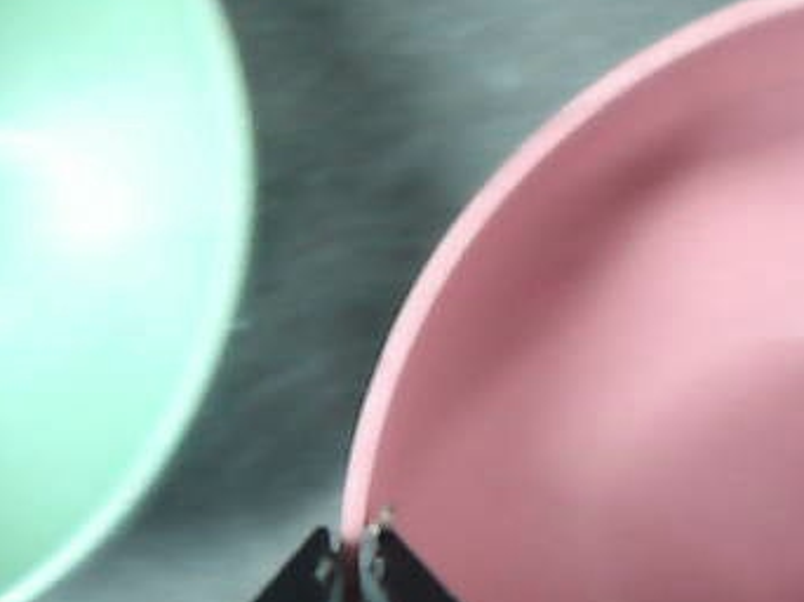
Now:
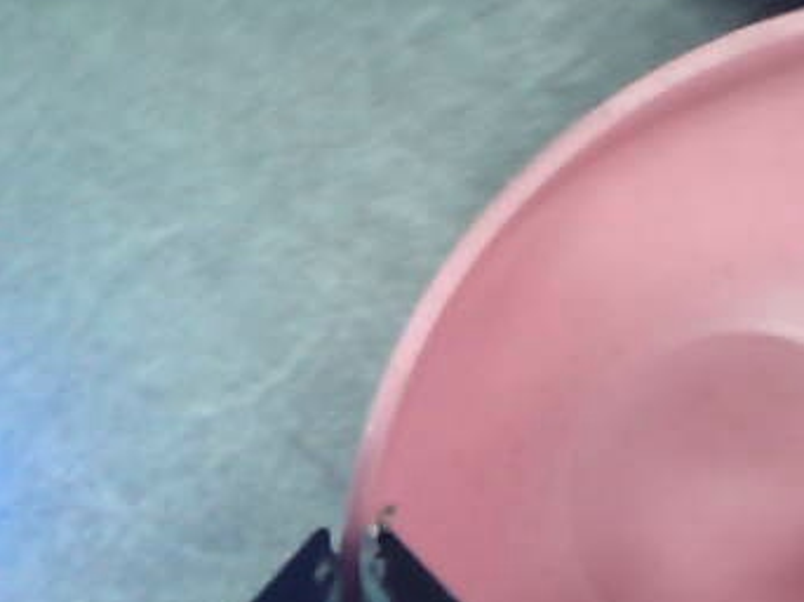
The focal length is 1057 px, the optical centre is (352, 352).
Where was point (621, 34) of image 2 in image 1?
out of view
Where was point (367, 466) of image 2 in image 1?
moved
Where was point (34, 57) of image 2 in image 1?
out of view
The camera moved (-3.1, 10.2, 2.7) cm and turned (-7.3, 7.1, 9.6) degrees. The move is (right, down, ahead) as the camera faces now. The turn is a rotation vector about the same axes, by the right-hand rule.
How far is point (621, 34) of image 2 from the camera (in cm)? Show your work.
Match in image 1: out of view, so can't triangulate
Estimated depth: about 19.6 cm
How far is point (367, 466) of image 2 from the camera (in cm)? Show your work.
Match in image 1: it moved, so can't triangulate
Estimated depth: about 12.3 cm
